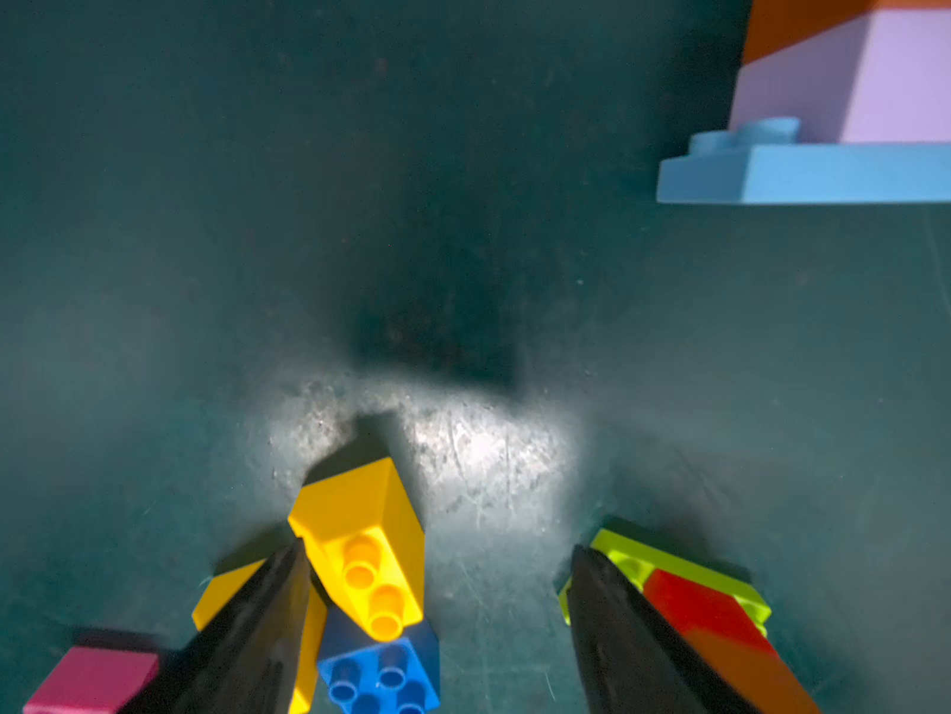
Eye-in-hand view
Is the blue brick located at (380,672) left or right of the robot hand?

Left.

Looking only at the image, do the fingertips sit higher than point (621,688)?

Yes.

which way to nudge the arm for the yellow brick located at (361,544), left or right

Left.

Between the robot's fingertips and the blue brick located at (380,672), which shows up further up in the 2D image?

The robot's fingertips.

